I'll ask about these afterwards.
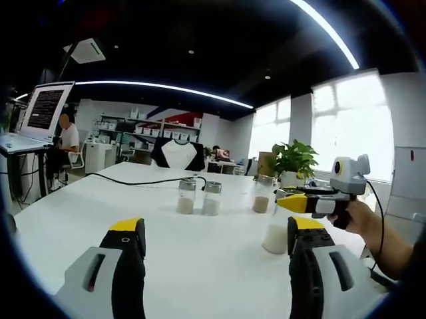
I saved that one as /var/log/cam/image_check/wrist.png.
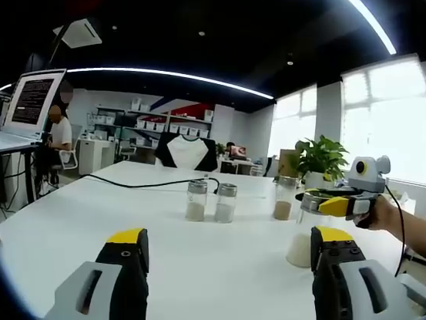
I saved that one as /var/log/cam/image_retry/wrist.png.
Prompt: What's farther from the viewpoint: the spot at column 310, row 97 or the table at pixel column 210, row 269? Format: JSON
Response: {"estimate": "spot at column 310, row 97"}

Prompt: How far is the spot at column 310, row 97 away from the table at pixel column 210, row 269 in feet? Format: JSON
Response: {"estimate_ft": 12.0}

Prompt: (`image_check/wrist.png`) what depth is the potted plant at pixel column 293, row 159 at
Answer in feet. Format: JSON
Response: {"estimate_ft": 2.8}

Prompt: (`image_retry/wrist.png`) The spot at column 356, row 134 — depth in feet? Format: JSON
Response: {"estimate_ft": 5.7}

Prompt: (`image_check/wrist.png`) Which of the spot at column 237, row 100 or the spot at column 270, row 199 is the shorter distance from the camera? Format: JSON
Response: {"estimate": "spot at column 270, row 199"}

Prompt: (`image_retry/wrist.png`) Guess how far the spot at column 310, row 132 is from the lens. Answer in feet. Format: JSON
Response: {"estimate_ft": 9.1}

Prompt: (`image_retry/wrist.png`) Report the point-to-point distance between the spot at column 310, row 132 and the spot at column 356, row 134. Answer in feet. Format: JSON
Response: {"estimate_ft": 3.6}

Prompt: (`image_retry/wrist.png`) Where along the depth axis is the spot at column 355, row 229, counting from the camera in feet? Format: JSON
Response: {"estimate_ft": 1.0}

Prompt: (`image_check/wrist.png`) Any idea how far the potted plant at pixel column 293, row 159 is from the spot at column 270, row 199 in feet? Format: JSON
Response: {"estimate_ft": 1.4}

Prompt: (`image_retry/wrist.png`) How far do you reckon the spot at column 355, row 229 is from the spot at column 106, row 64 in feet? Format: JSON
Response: {"estimate_ft": 15.9}

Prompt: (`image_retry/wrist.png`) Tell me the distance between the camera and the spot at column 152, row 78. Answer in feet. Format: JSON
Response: {"estimate_ft": 13.6}

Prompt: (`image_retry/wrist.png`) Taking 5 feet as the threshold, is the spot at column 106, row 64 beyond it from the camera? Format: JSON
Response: {"estimate": true}

